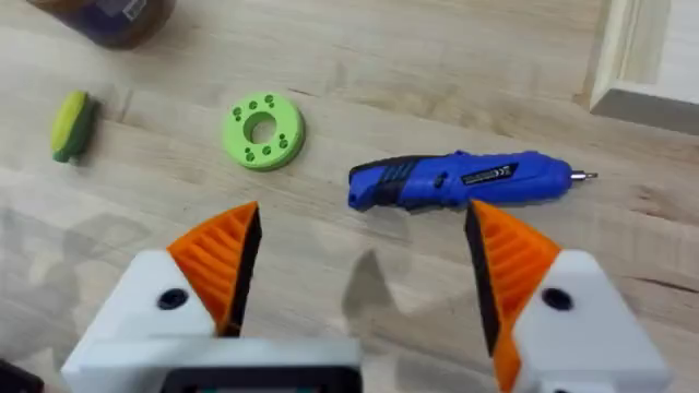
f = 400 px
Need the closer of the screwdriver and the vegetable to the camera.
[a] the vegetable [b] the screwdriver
[b] the screwdriver

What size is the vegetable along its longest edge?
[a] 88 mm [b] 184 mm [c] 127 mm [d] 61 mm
[a] 88 mm

